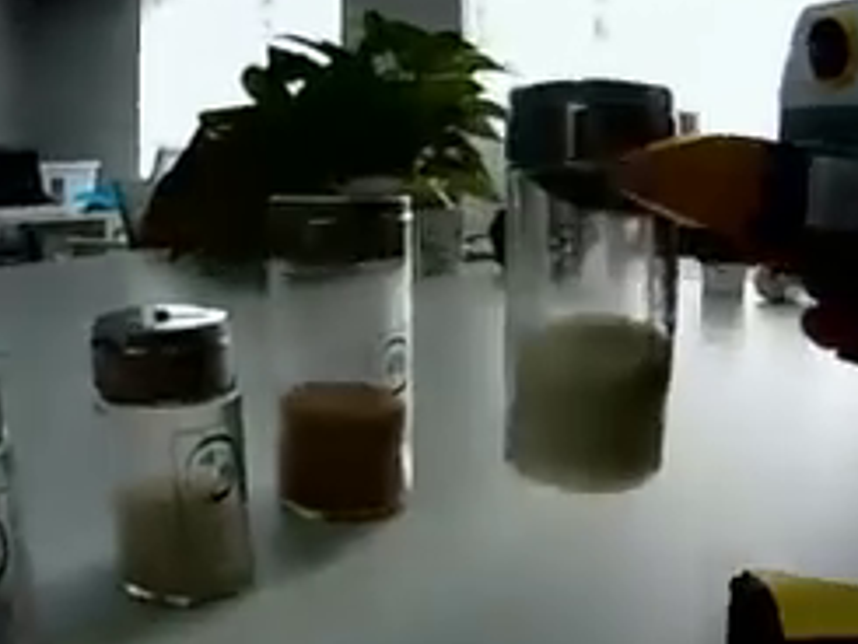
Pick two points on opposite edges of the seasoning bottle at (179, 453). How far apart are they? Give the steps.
True size ~ 3.7 cm
Opposite edges: (115, 462), (240, 445)
Apparent size = sqrt((240 - 115)**2 + (462 - 445)**2) = 126 px
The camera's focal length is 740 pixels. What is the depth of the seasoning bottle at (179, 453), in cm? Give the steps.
Depth = focal length * true size / apparent size = 740 * 3.7 / 126 = 21.7 cm
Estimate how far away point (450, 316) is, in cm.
67.9
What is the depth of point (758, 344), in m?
0.523
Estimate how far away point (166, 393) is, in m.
0.200
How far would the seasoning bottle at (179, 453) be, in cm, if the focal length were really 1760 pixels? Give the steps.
Depth = focal length * true size / apparent size = 1760 * 3.7 / 126 = 51.7 cm
